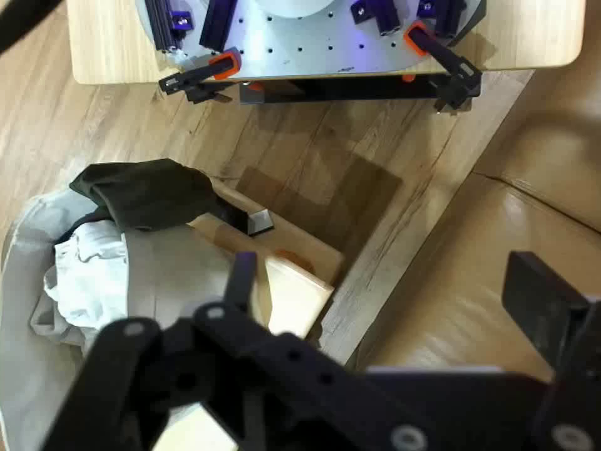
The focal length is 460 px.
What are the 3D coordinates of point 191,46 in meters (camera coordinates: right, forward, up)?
(-0.146, 0.614, 0.240)

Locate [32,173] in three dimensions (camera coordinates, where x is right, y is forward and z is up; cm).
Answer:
(-93.7, 160.6, 18.1)

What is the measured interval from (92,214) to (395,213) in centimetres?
87.5

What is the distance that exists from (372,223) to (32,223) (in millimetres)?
936

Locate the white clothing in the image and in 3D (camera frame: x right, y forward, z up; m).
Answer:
[94,272], at (-0.331, 0.735, -0.076)

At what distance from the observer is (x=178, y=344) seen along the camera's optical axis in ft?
0.365

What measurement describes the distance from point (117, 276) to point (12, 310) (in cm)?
21.5

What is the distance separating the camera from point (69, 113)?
154.6 cm

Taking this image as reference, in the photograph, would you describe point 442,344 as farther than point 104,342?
Yes

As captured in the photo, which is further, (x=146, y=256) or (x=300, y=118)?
(x=300, y=118)

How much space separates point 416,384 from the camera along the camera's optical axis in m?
0.094

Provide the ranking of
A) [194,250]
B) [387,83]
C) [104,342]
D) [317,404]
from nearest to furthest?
[317,404] → [104,342] → [194,250] → [387,83]

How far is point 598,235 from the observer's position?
0.887m

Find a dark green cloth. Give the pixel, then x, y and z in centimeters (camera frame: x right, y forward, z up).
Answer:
[145, 190], at (-25.6, 75.7, 5.7)

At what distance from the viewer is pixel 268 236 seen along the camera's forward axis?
1.330 meters

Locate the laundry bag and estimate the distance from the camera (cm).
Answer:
[14,313], 78.2 cm

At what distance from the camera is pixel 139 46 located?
0.663 metres

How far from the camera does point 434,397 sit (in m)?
0.090

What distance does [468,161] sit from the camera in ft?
4.425

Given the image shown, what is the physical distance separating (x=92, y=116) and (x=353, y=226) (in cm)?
93.8
